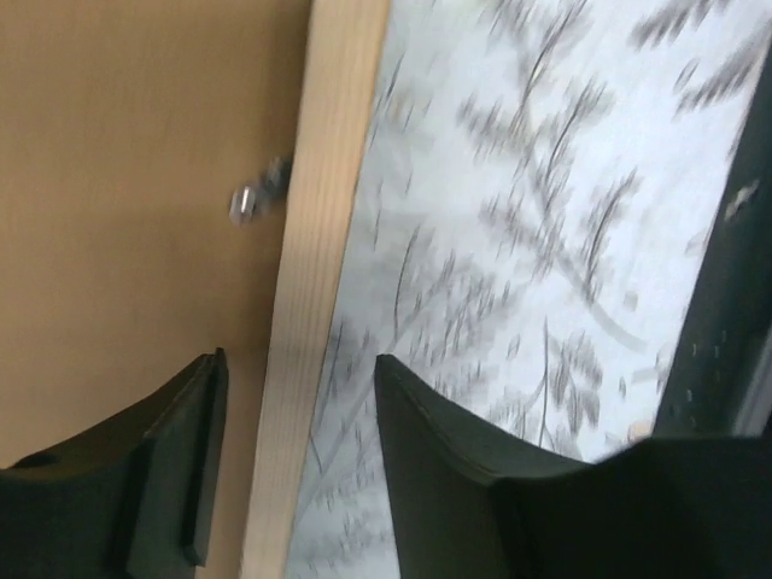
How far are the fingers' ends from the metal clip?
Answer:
5 cm
